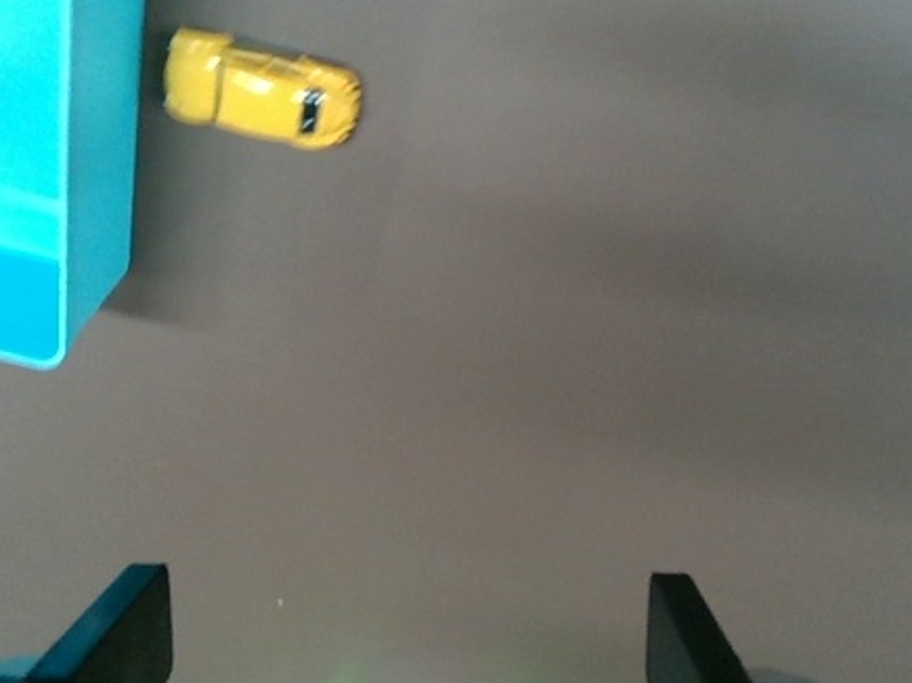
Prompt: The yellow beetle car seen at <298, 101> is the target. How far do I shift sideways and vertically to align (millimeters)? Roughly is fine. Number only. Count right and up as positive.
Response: (-77, 150)

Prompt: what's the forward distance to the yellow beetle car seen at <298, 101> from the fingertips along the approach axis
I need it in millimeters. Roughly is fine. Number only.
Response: 283

